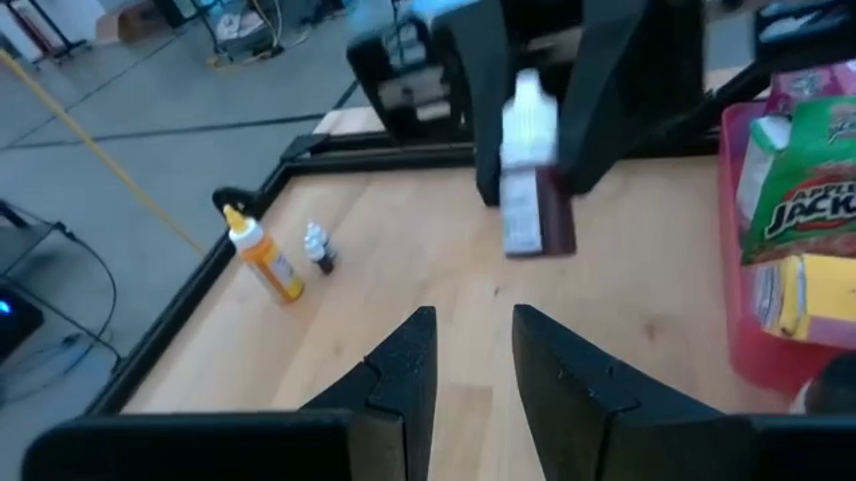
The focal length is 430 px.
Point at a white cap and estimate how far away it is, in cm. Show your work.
Pixel: (530, 111)
Edges: (503, 118), (557, 118)
Size in pixels = 557 - 503 = 54 px
True size ≈ 1.3 cm
Distance from the camera = focal length × true size / size in pixels = 430 × 1.3 / 54 = 10.4 cm
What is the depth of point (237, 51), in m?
4.034
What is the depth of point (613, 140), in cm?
10.9
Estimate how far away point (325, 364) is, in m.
0.383
